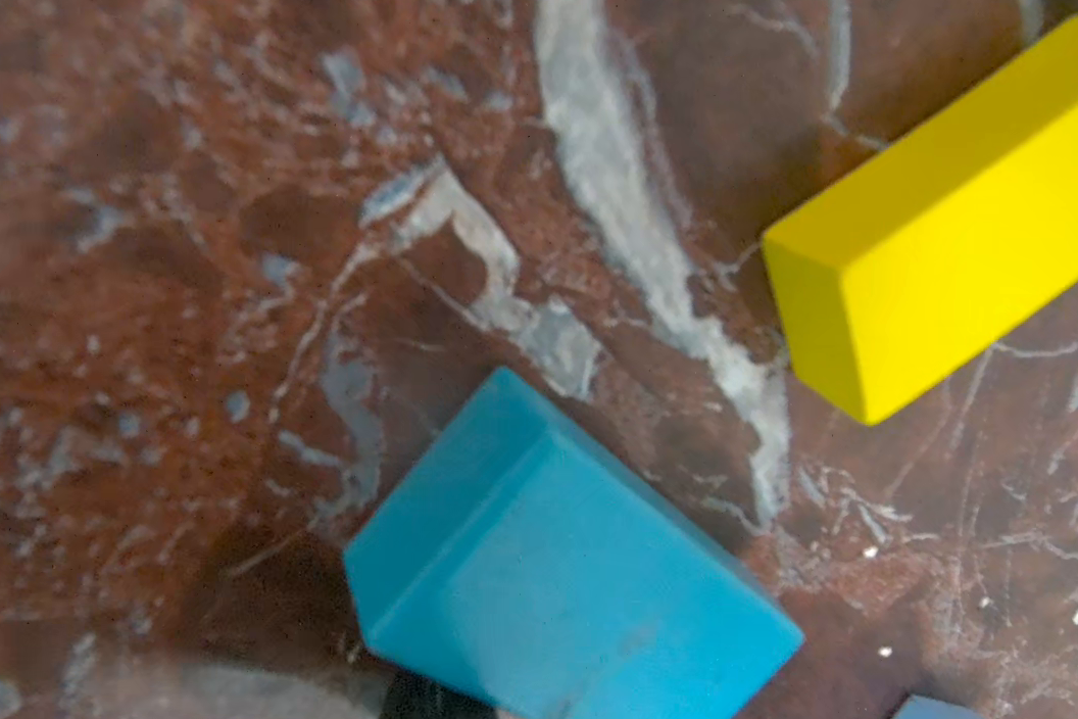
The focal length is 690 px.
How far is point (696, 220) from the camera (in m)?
0.082
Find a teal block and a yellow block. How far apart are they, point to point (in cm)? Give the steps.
Teal block: pixel (536, 585), depth: about 7.7 cm
Yellow block: pixel (998, 202), depth: about 7.9 cm
Offset across the image: about 6.7 cm
Depth offset = 7.9 - 7.7 = 0.2 cm
Total distance = sqrt(offset across the image^2 + depth offset^2) = sqrt(6.7^2 + 0.2^2) = 6.7 cm
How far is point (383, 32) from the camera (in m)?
0.063
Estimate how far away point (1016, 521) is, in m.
0.132
